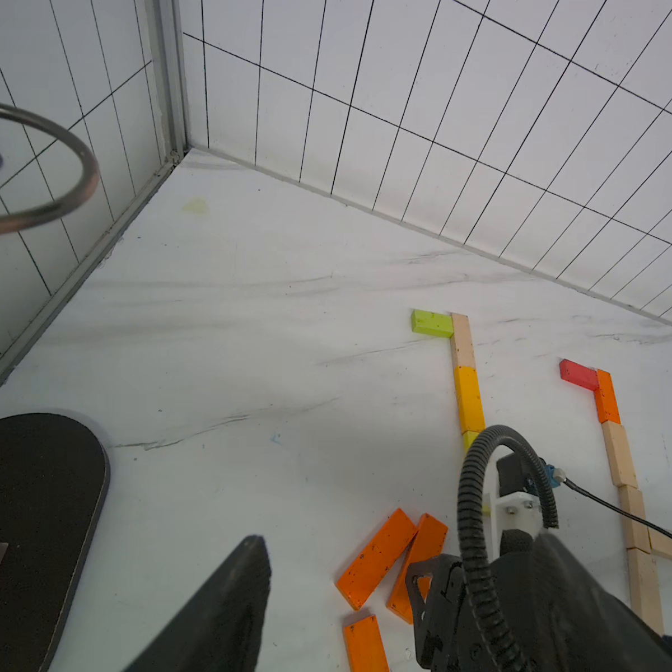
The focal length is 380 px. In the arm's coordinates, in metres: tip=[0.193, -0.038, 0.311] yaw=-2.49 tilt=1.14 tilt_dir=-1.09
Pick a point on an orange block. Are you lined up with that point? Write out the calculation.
Orange block: at (385, 549)
Going straight down, the gripper lands at: (264, 612)
Offset right in the image ≈ 0.103 m
Offset up in the image ≈ 0.049 m
Image right, in the arm's axes = (cos(yaw), sin(yaw)) = (cos(-2.49), sin(-2.49)) = (-0.795, -0.606)
Image up, in the arm's axes = (-sin(yaw), cos(yaw)) = (0.606, -0.795)
Move = offset right × image right + offset up × image up = 0.103 × (-0.795, -0.606) + 0.049 × (0.606, -0.795) = (-0.052, -0.101) m
New position = tip + move = (0.193, -0.038) + (-0.052, -0.101) = (0.141, -0.139) m
Distance to move = √((-0.052)² + (-0.101)²) = 0.114 m
Lined up (within 0.02 m)? 0.114 ≥ 0.02, so no
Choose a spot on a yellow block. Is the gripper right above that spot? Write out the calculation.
Yellow block: at (470, 409)
Going straight down, the gripper lands at: (264, 612)
Offset right in the image ≈ 0.215 m
Offset up in the image ≈ 0.204 m
Image right, in the arm's axes = (cos(yaw), sin(yaw)) = (cos(-2.49), sin(-2.49)) = (-0.795, -0.606)
Image up, in the arm's axes = (-sin(yaw), cos(yaw)) = (0.606, -0.795)
Move = offset right × image right + offset up × image up = 0.215 × (-0.795, -0.606) + 0.204 × (0.606, -0.795) = (-0.047, -0.292) m
New position = tip + move = (0.193, -0.038) + (-0.047, -0.292) = (0.146, -0.330) m
Distance to move = √((-0.047)² + (-0.292)²) = 0.296 m
Lined up (within 0.02 m)? 0.296 ≥ 0.02, so no
